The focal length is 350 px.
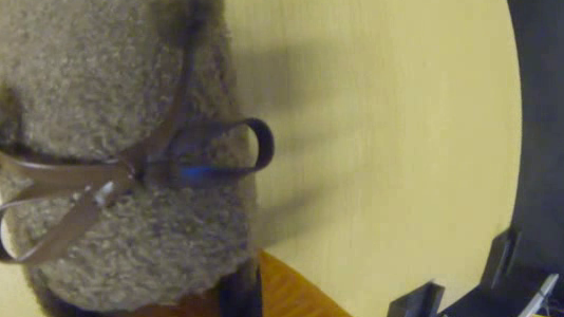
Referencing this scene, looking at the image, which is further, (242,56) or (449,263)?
(449,263)

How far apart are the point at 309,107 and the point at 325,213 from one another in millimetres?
74

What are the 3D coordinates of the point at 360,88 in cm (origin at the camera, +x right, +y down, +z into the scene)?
(5.0, -4.9, 20.8)

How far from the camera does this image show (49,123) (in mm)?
71

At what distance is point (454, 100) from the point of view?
0.259 meters

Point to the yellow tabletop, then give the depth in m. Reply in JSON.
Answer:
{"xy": [364, 51], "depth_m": 0.207}

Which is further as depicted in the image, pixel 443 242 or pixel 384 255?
pixel 443 242

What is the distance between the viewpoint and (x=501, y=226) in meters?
0.341

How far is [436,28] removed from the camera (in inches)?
9.50

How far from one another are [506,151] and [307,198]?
0.860 ft

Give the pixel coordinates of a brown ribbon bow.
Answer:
(88, 182)

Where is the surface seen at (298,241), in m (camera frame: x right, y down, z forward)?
(0.010, 0.056, 0.200)

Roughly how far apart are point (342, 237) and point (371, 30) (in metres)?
0.155

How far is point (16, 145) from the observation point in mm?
69

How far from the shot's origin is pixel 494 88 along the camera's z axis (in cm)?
29.5

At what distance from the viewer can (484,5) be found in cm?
28.2

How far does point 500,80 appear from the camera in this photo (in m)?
0.302

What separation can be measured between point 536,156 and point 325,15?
780 millimetres

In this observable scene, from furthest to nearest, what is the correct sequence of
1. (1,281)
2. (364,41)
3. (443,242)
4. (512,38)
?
(512,38), (443,242), (364,41), (1,281)

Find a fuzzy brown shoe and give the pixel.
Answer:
(115, 103)
